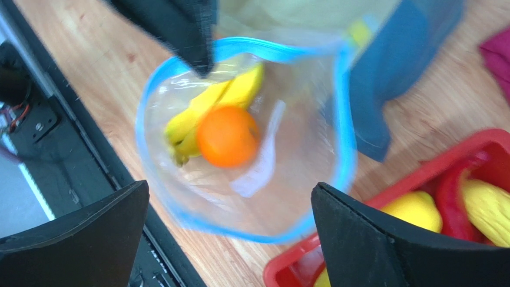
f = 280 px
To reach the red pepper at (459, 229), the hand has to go right.
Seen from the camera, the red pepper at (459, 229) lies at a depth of 306mm.
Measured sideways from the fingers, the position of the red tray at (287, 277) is 75mm to the right.
